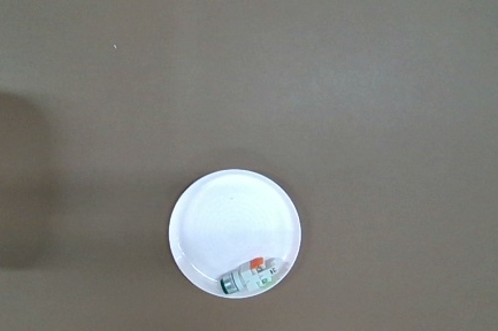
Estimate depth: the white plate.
Somewhere near 62.8 cm.
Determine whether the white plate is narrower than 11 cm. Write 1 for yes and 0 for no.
0
